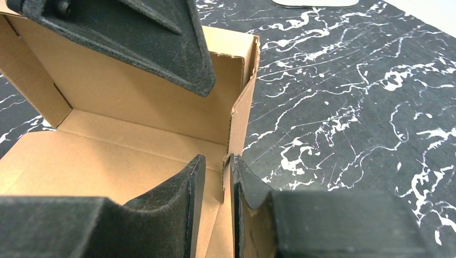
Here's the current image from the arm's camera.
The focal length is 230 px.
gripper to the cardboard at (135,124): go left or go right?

left

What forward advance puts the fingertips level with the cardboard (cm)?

8.7

